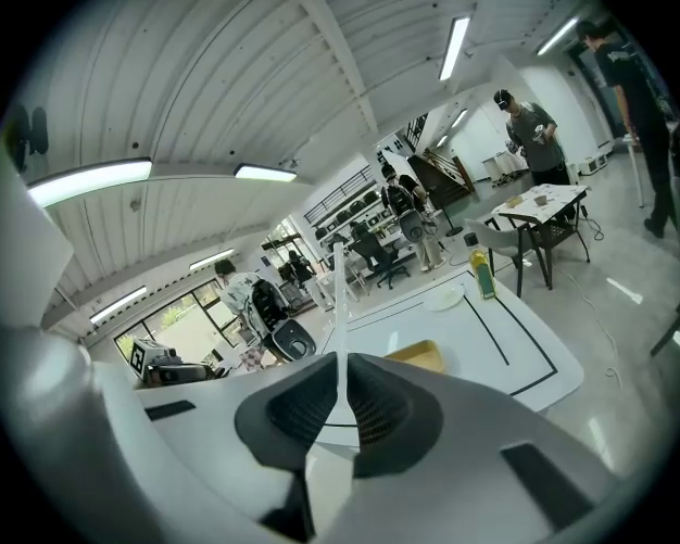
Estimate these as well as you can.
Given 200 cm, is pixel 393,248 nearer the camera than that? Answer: nope
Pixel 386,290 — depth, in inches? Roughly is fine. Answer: ~115 in
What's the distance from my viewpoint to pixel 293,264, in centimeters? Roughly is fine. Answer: ~334 cm
